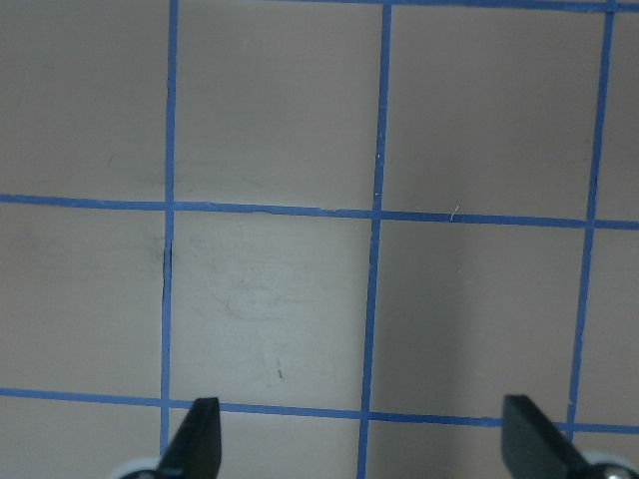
Question: What's the depth of the spot at pixel (221, 286) in this frame (centimeters)?
Answer: 54

Question: Camera-to-spot at pixel (222, 25) range (centimeters)?
Answer: 52

Question: Quick one: depth of the spot at pixel (578, 347) (centimeters)?
Answer: 53

